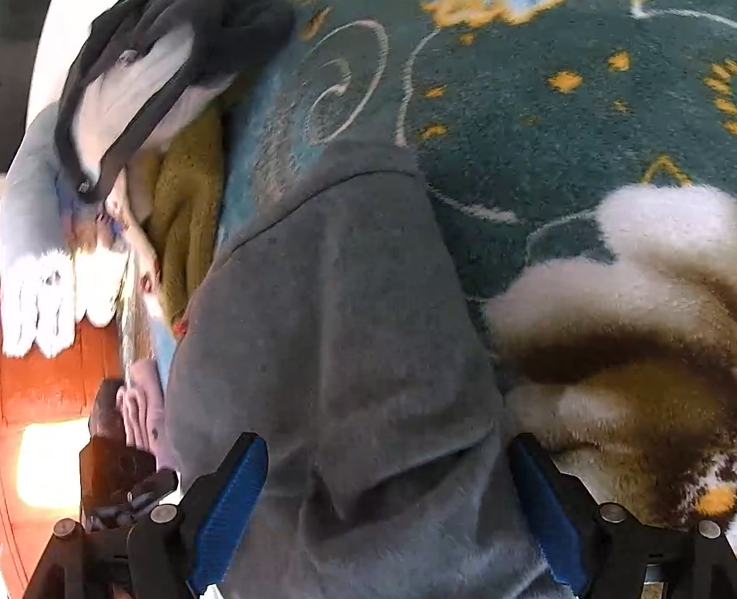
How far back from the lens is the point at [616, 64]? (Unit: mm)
about 71 millimeters
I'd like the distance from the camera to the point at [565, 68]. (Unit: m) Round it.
about 0.08 meters
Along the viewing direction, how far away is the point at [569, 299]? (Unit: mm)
about 87 millimeters
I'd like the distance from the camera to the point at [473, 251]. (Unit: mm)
about 110 millimeters
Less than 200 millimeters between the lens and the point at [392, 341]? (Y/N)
Y
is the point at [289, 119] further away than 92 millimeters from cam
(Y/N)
Y
